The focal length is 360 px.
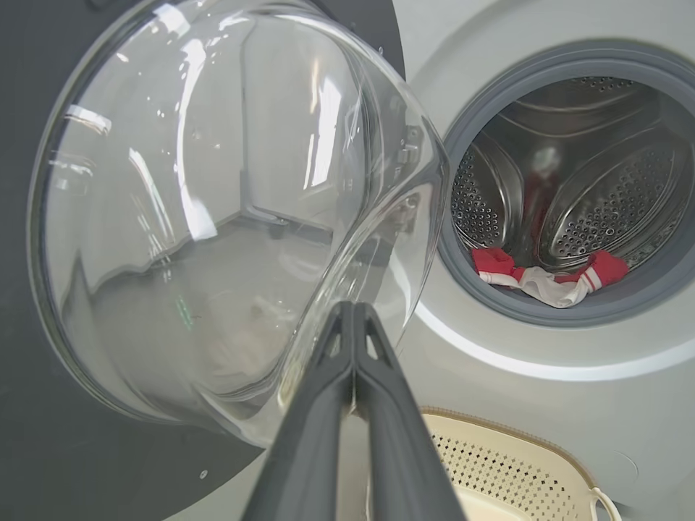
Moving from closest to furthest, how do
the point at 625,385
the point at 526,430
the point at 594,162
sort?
the point at 625,385 < the point at 526,430 < the point at 594,162

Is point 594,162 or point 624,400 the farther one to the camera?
point 594,162

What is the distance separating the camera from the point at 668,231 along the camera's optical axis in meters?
0.40

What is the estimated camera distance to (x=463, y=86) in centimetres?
40.2

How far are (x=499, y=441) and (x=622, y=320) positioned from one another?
0.802ft

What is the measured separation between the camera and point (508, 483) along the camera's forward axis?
51.9 centimetres

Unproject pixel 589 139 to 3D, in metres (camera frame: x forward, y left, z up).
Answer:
(0.638, -0.443, 0.222)

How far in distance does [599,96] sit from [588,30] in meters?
0.35

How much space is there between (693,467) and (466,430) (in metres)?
0.31

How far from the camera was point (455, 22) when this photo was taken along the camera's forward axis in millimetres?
368

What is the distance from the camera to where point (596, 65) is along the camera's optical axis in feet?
1.14

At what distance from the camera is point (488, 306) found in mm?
491

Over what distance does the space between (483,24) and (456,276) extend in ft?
0.96

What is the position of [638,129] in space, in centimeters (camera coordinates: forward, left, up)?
(60.6, -51.2, 23.3)

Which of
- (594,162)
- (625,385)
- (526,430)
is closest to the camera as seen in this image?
(625,385)

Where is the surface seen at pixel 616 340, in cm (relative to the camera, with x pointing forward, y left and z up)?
(43.5, -34.6, -10.3)

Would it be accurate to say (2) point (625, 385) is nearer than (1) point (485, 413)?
Yes

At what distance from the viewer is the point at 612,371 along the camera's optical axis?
44.3 cm

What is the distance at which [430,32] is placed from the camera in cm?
38.0

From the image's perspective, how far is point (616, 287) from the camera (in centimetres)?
43.7

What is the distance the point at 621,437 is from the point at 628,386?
9.6 cm

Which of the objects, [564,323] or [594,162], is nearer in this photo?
[564,323]

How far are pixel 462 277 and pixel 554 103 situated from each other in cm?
40.2
